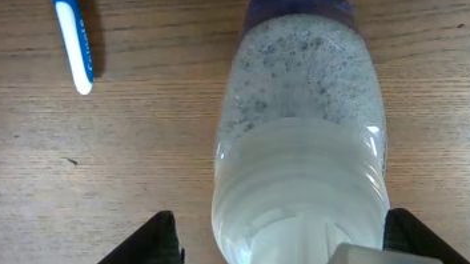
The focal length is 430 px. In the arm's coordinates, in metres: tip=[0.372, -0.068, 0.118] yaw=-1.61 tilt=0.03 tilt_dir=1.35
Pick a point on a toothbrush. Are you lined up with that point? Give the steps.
Toothbrush: pixel (73, 27)
Going straight down, the gripper lands at: (281, 232)
Gap right in the image ≈ -0.101 m
Gap up in the image ≈ 0.007 m
Image right, in the arm's axes = (cos(yaw), sin(yaw)) = (cos(-1.61), sin(-1.61)) = (-0.039, -0.999)
Image up, in the arm's axes = (-sin(yaw), cos(yaw)) = (0.999, -0.039)
Move = gap right × image right + gap up × image up = -0.101 × (-0.039, -0.999) + 0.007 × (0.999, -0.039) = (0.011, 0.101) m
New position = tip + move = (0.372, -0.068) + (0.011, 0.101) = (0.383, 0.033) m
Length of the move = √(0.011² + 0.101²) = 0.102 m
Lined up (within 0.02 m)? 0.102 ≥ 0.02, so no
